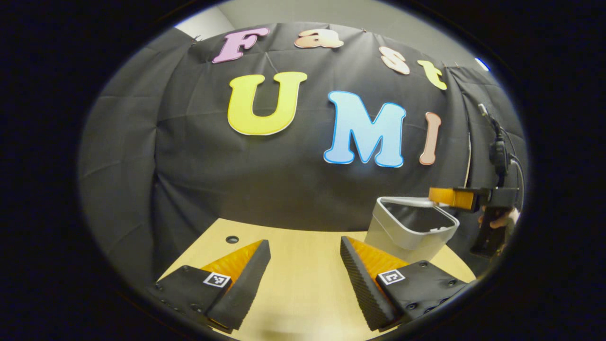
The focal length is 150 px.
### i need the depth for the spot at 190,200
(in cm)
64.3

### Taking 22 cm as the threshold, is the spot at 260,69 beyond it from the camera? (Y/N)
Y

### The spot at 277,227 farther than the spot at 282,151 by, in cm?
8.8

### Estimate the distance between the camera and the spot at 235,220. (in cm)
66.7

